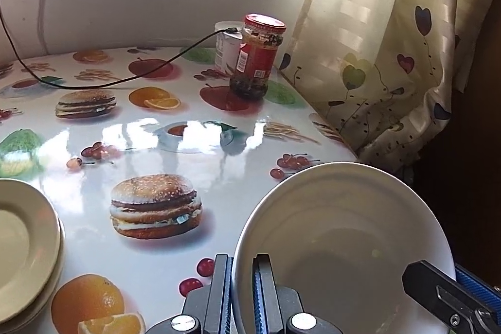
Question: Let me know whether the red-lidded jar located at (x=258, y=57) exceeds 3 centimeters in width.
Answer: Yep

